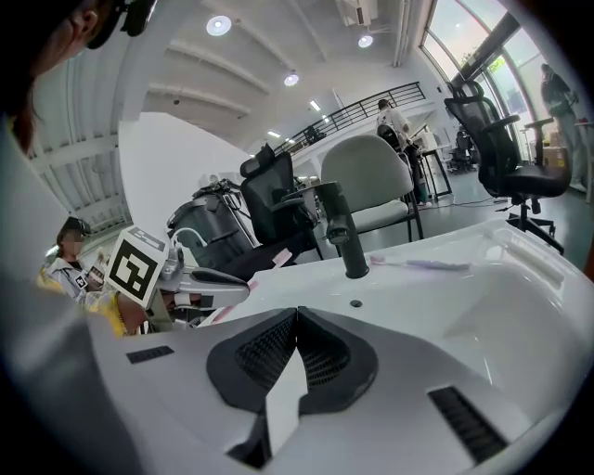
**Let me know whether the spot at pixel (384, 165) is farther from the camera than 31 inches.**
no

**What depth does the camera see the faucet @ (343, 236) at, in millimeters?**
157

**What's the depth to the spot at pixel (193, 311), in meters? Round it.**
0.16

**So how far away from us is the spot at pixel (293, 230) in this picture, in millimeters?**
1016

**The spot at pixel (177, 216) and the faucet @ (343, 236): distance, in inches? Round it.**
51

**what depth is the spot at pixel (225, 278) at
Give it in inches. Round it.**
9

